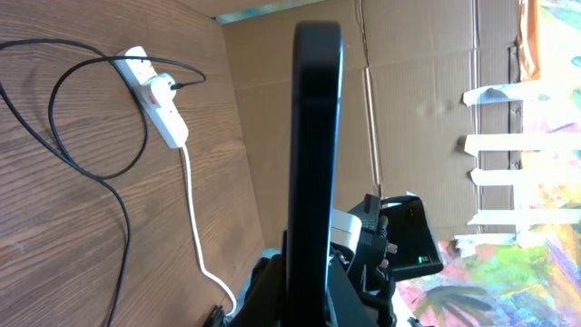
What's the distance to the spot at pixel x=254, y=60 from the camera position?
97.6 centimetres

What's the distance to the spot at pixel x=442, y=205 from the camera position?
96.8 centimetres

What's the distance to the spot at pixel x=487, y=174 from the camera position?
91.7 centimetres

